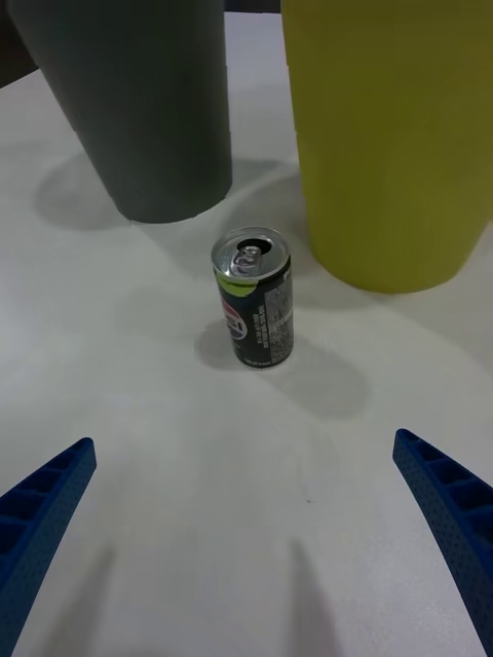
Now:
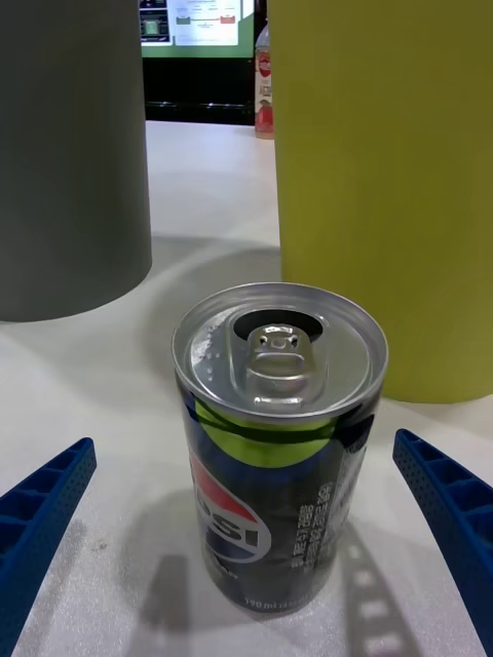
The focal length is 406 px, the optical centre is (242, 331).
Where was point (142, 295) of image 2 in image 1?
[223, 208]
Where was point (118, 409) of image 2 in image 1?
[202, 279]
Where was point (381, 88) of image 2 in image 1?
[325, 125]
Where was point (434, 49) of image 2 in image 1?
[342, 114]
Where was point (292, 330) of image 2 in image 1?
[256, 248]
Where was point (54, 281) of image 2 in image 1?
[169, 200]
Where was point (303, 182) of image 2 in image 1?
[302, 158]
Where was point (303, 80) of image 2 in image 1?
[296, 107]
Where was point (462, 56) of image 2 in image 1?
[354, 120]
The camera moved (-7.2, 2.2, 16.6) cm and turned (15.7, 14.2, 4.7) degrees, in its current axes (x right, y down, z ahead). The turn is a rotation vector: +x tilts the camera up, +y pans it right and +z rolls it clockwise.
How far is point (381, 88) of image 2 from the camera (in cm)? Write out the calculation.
Same point in image 1: (325, 125)
Lens distortion: small
Corrected for the turn = (325, 125) rotated by (-15.7, -14.2, -4.7) degrees = (209, 251)
Disparity in x = 209 − 381 = -172 px
Pixels from centre = 209 − 242 = -33 px
Depth = (focal length × move right − pixels from centre × move ahead) ÷ disparity = (406 × (-7.2) − (-33) × 16.6) ÷ (-172) = (-2923.2 − (-547.8)) ÷ (-172) = -2375.4 ÷ (-172) = 13.8 cm
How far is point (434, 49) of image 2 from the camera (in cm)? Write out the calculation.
Same point in image 1: (342, 114)
Lens distortion: too large to triangulate
Depth by eye ≈ 12.3 cm
